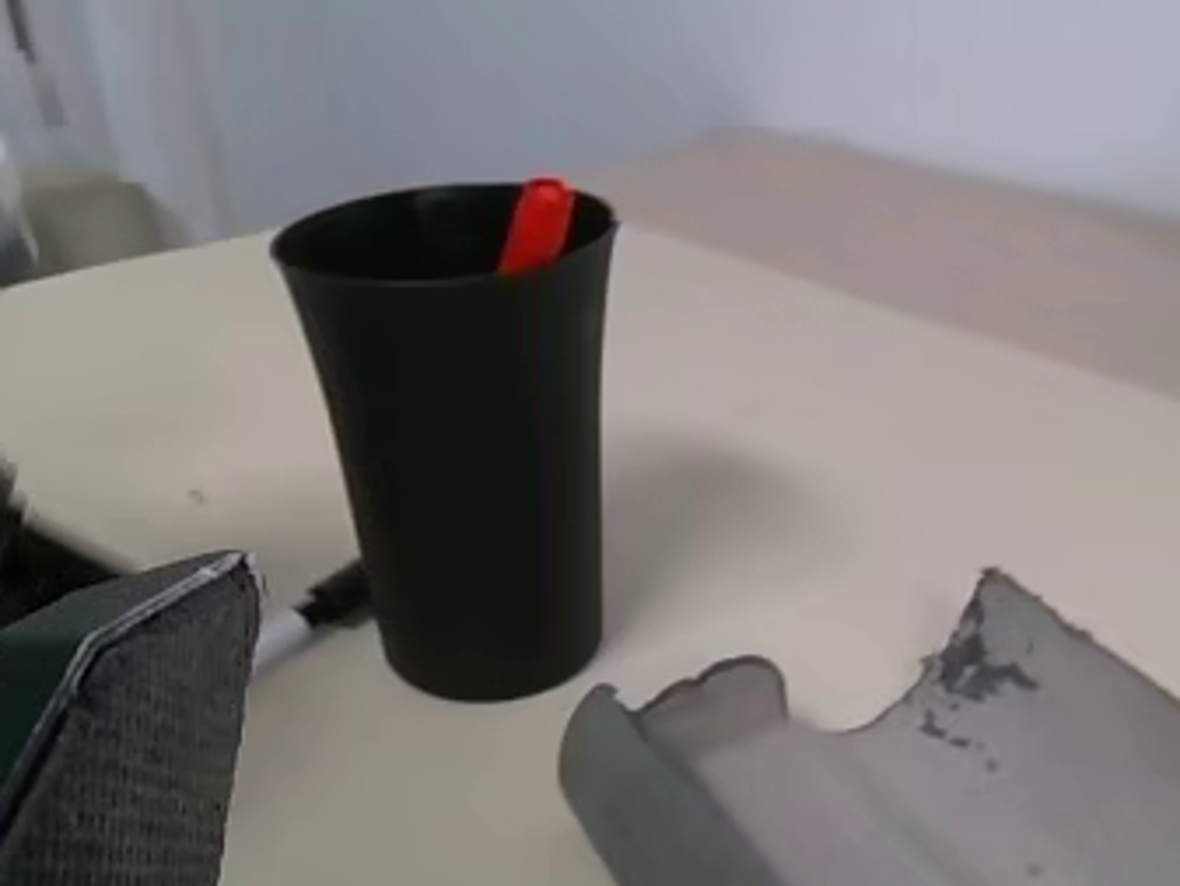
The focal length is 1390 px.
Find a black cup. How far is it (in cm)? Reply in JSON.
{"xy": [495, 597], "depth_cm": 32.1}
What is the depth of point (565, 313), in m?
0.29
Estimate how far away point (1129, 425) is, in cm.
45.8
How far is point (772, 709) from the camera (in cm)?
31.6
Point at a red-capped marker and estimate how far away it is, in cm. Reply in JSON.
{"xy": [547, 204], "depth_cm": 28.2}
